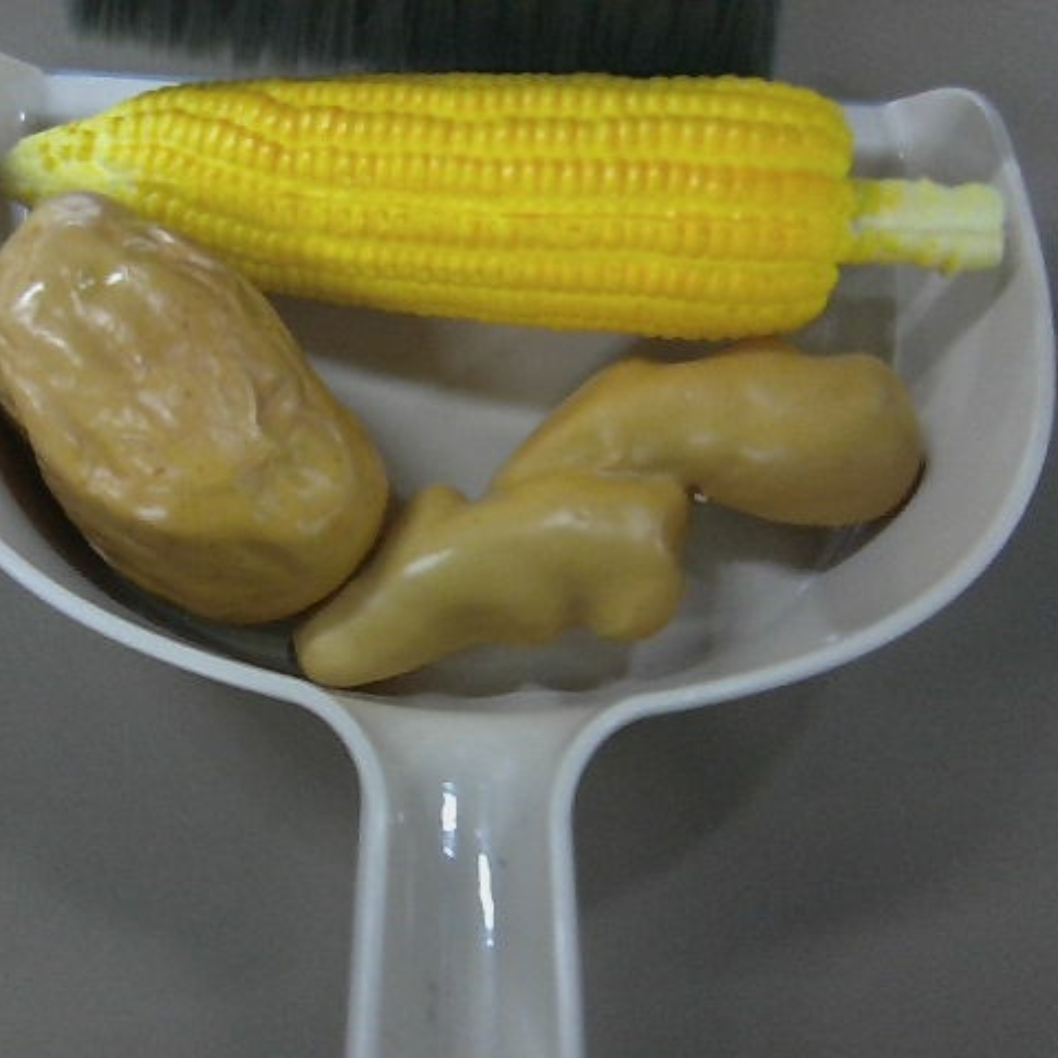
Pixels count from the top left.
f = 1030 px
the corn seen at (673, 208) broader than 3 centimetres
Yes

